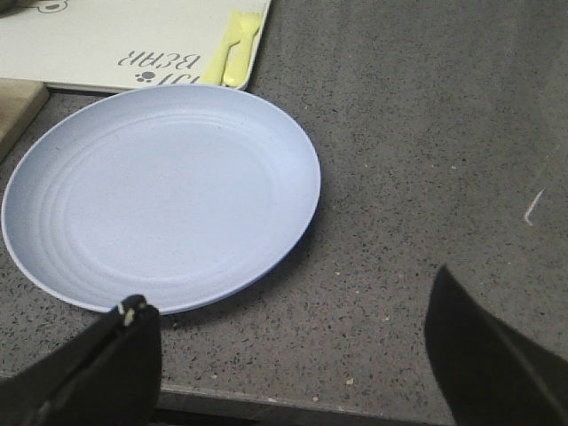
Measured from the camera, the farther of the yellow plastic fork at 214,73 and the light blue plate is the yellow plastic fork.
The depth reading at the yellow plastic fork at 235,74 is 46 cm.
